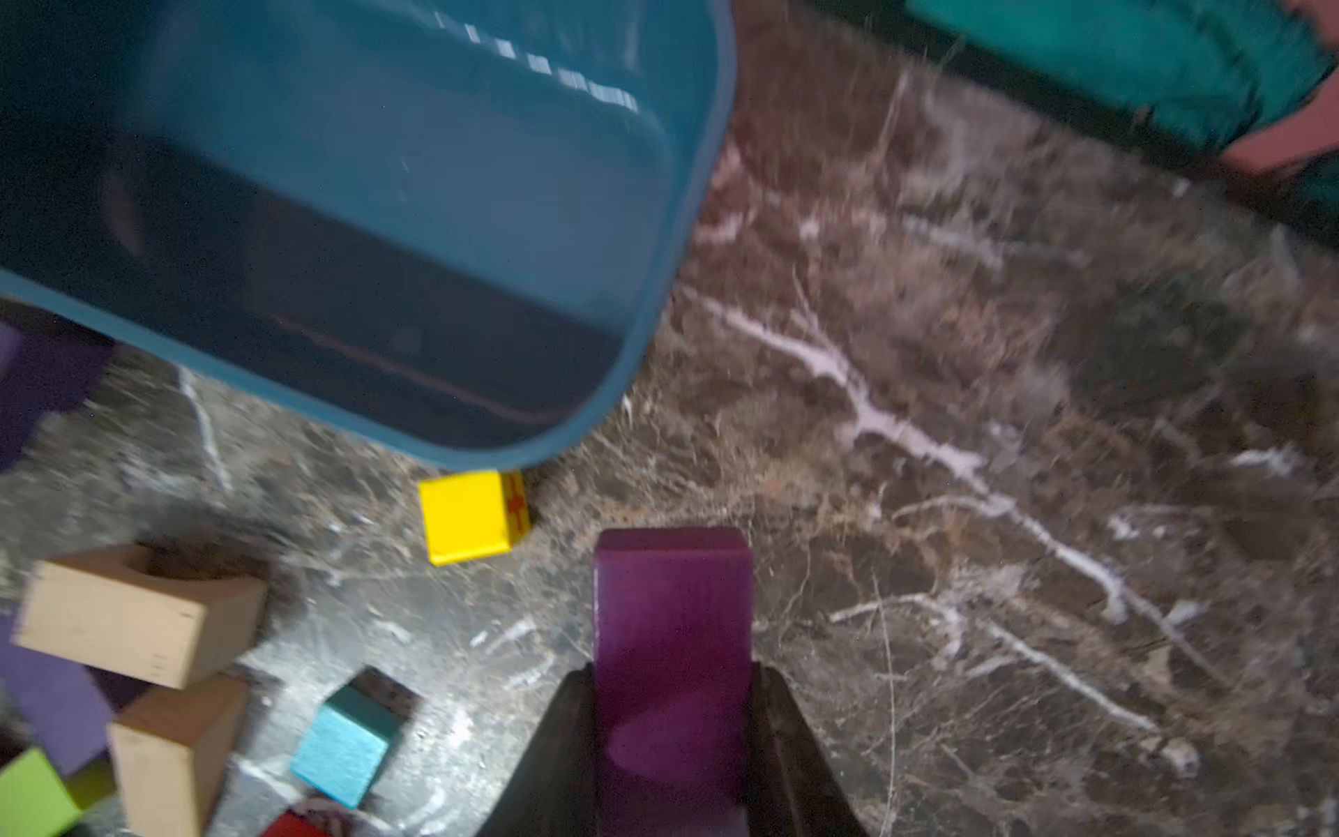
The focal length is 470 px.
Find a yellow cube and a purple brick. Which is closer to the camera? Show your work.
Yellow cube: at (476, 513), depth ≈ 16.8 cm
Purple brick: at (671, 577), depth ≈ 8.6 cm
Depths: 8.6 < 16.8
Closer: purple brick
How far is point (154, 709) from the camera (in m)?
0.17
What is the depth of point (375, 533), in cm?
19.5
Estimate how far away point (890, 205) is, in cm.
20.4
